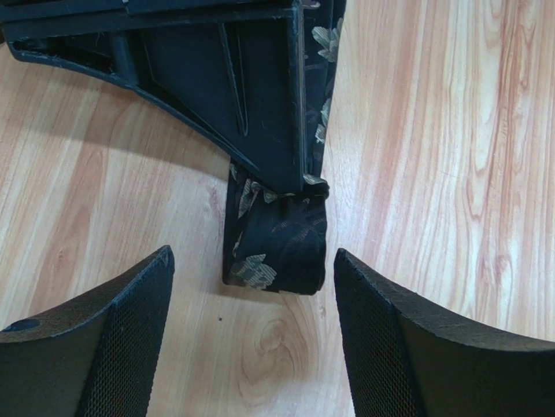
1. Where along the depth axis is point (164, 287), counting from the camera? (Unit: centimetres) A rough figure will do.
around 13 cm
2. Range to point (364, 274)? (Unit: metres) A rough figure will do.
around 0.12 m
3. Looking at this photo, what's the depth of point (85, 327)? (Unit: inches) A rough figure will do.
around 3 in
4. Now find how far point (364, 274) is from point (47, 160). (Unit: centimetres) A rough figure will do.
around 15 cm
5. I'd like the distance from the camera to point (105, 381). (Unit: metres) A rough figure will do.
around 0.08 m
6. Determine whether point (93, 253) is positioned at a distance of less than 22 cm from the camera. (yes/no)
yes
